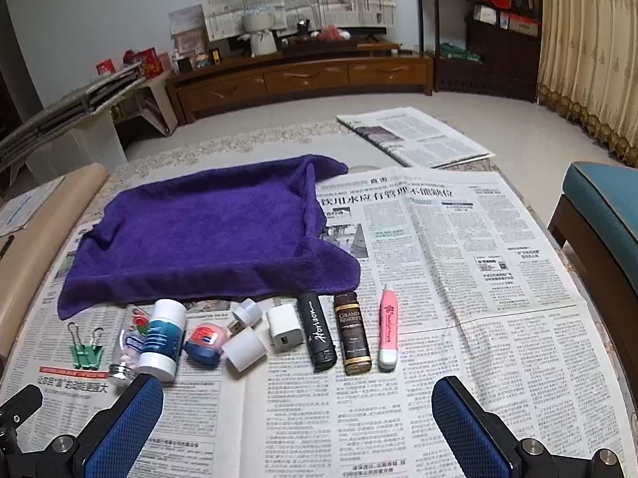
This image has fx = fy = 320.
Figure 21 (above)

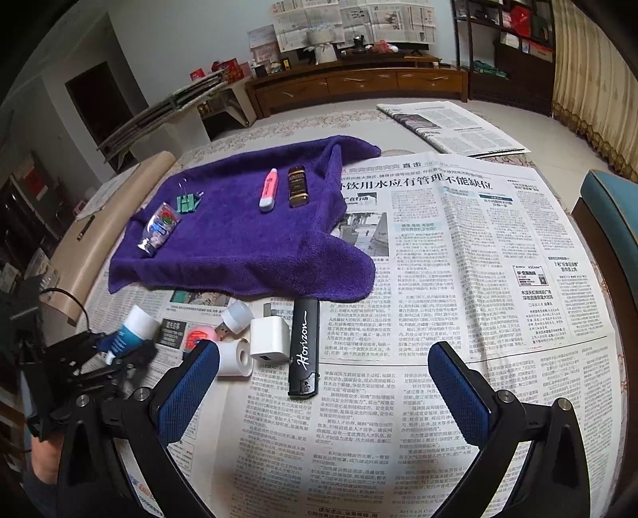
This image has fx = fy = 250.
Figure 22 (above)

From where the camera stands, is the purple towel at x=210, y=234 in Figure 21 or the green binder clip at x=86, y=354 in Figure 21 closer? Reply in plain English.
It's the green binder clip.
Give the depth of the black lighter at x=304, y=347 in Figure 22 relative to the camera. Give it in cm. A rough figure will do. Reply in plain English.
Depth: 17 cm.
